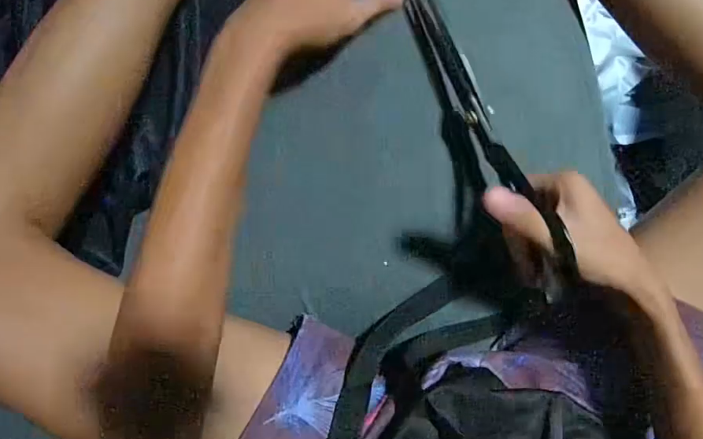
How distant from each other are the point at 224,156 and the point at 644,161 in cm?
66.2

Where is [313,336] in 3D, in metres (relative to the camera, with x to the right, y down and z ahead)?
(-0.030, 0.089, 0.363)

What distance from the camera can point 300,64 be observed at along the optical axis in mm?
364

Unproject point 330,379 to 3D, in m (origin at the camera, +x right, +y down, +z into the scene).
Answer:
(-0.017, 0.119, 0.348)

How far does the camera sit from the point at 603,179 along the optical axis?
377 millimetres

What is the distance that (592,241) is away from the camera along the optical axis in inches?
11.14

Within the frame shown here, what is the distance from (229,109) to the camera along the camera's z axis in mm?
261

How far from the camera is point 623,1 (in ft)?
1.03

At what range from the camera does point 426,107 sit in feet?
1.18

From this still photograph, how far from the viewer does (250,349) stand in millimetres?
356

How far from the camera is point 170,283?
246 mm

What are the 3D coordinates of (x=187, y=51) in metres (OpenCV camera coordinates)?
(-0.128, -0.134, 0.346)

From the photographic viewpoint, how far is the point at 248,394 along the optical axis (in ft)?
1.04
